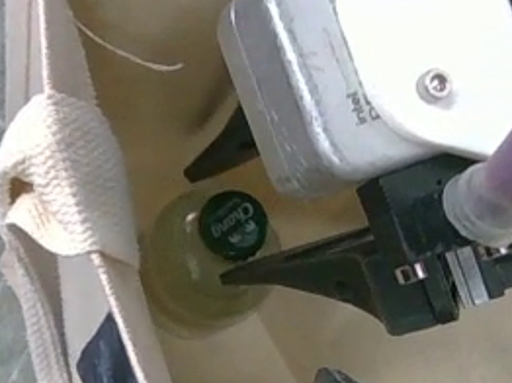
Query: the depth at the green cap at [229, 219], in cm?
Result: 29.2 cm.
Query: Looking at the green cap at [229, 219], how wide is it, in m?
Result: I'd say 0.026 m.
